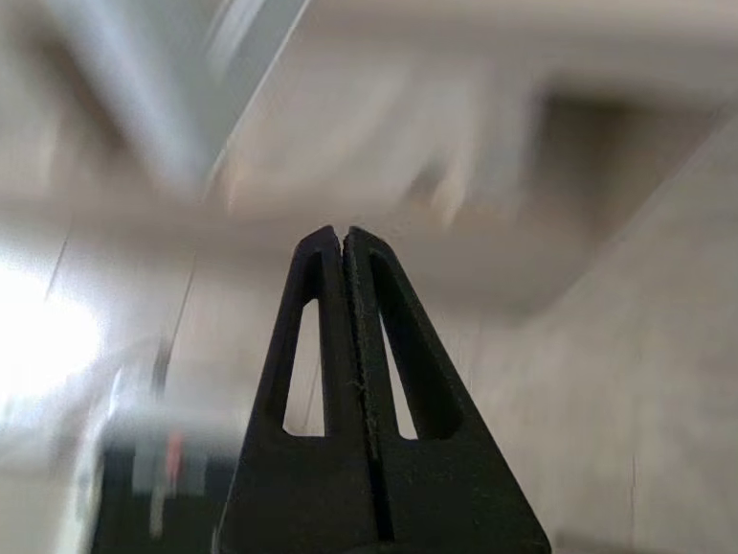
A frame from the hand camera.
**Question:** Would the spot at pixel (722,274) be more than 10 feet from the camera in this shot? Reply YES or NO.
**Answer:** NO

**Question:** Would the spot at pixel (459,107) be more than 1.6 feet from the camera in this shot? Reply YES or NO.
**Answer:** YES

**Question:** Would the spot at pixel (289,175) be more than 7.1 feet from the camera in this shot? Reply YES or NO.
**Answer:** NO

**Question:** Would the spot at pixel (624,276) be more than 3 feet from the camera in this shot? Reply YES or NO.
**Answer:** YES

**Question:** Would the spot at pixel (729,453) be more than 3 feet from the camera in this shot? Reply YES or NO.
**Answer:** YES

